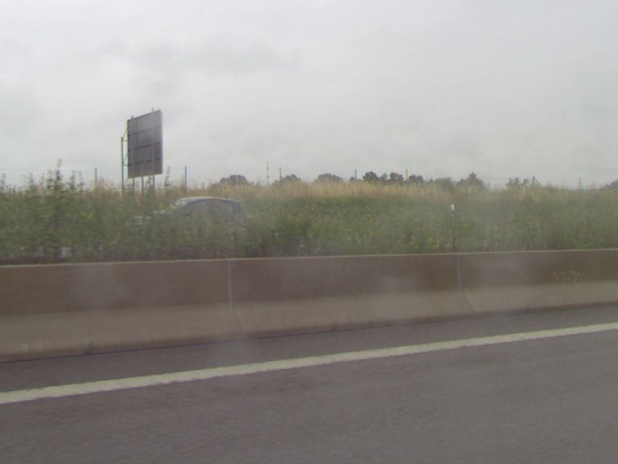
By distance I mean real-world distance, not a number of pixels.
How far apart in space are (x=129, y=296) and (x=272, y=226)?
2457 mm

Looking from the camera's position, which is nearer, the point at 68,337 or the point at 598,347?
the point at 68,337

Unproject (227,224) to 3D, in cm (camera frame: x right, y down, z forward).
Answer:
(-102, -9, 917)

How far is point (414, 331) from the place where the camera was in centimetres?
866

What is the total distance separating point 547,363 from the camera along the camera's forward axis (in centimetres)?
725

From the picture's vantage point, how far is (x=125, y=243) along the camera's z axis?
825 cm

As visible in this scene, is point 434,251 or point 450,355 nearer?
point 450,355

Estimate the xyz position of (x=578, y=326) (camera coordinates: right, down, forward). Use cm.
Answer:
(312, 105, 929)

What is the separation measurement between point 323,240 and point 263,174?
31.9 meters

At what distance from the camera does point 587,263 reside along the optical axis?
1200cm

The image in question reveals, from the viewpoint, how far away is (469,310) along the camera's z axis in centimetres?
997

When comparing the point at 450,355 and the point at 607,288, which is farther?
the point at 607,288

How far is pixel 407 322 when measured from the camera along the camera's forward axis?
30.0ft

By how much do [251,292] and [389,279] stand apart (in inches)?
80.5

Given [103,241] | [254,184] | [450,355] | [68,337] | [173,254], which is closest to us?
[68,337]

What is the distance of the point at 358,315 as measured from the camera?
8862mm

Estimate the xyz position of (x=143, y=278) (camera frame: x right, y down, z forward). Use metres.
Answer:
(-1.68, 0.45, 7.43)

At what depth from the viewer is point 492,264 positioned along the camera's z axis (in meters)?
10.6

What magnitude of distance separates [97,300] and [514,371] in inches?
152

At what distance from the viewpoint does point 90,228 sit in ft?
26.5

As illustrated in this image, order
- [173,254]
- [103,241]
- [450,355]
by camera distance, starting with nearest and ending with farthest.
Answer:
1. [450,355]
2. [103,241]
3. [173,254]

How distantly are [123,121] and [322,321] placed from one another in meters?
24.7

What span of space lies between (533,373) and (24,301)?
4.56m
